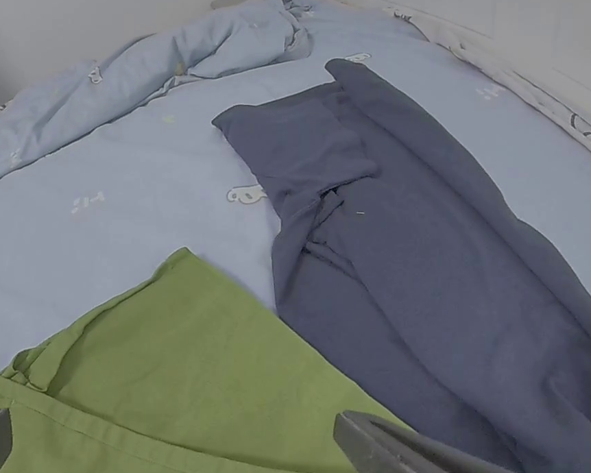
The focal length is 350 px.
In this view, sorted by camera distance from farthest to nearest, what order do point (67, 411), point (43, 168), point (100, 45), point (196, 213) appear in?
point (100, 45)
point (43, 168)
point (196, 213)
point (67, 411)

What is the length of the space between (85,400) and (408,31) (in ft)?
2.743

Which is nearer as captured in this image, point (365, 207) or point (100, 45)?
point (365, 207)

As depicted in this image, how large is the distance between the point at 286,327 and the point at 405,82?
0.460 metres

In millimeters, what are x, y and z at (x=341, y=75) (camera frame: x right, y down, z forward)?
(74, -222, 494)

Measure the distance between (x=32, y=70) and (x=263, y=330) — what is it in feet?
5.443

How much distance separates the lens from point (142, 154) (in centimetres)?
48.8

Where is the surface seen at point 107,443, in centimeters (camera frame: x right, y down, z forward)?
(-11.9, 14.5, 19.7)

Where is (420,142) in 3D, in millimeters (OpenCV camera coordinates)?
(143, -102, 404)

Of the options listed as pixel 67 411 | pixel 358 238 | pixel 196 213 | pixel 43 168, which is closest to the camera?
pixel 67 411

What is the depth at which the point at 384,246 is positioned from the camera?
12.49 inches

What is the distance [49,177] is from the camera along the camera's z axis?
0.481 meters

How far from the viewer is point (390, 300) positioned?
27.9cm

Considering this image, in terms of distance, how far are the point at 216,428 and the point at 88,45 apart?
5.326ft

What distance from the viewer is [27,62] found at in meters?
1.161

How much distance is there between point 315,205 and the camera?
1.150 feet

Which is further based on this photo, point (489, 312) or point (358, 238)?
point (358, 238)

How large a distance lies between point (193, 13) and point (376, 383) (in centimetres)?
157.1

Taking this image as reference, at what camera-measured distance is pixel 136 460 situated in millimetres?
192

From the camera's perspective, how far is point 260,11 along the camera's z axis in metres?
0.720

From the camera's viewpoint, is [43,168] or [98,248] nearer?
[98,248]

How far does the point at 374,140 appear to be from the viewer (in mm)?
434

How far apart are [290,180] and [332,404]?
22.3 centimetres
